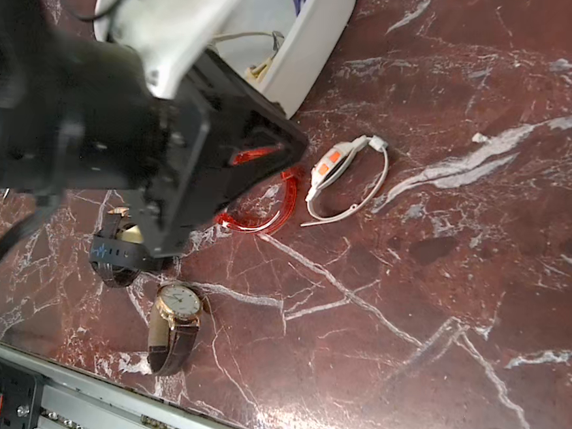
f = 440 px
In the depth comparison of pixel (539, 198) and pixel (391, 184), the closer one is pixel (539, 198).
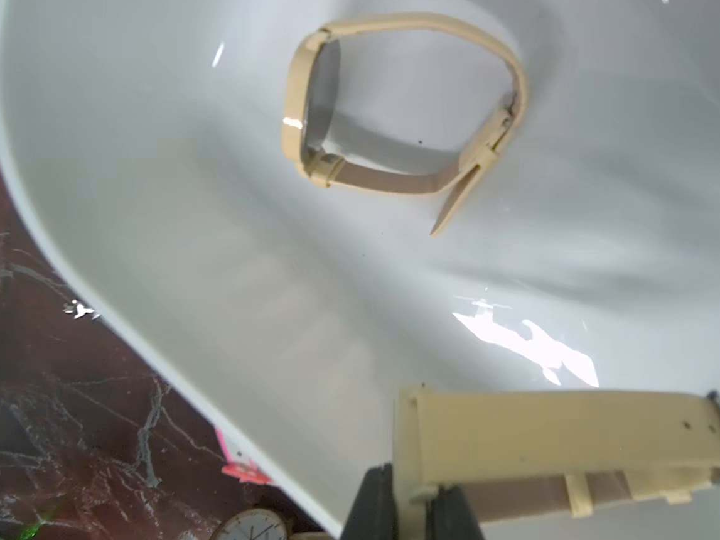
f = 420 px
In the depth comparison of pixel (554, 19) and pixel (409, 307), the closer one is pixel (554, 19).
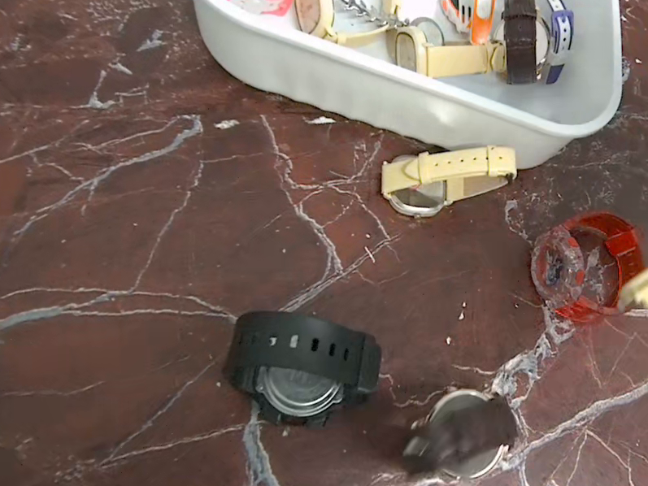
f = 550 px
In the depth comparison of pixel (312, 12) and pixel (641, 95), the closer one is pixel (312, 12).
